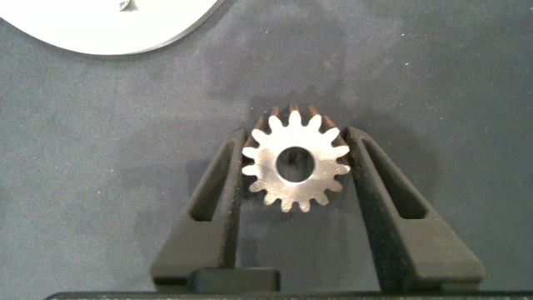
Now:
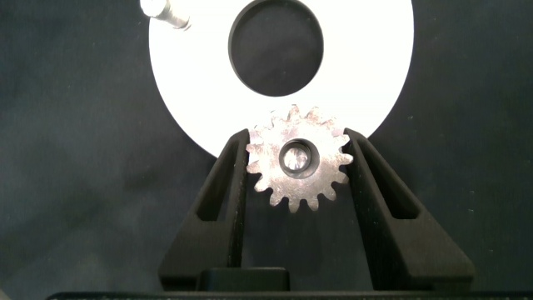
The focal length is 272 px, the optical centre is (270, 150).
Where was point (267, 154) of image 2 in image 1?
moved
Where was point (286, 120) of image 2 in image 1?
moved
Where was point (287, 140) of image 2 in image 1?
moved
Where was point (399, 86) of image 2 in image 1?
out of view
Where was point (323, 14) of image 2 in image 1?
out of view
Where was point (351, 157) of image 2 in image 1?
on the gripper
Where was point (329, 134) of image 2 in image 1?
moved
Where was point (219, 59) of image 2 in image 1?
out of view
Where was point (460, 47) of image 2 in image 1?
out of view
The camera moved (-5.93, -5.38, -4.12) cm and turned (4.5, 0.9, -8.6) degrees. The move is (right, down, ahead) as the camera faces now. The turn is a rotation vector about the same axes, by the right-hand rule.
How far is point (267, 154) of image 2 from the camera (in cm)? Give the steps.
Match in image 1: it moved, so can't triangulate
Depth by eye ~ 10.9 cm
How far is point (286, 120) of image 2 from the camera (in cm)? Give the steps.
Match in image 1: it moved, so can't triangulate
Depth by eye ~ 10.7 cm
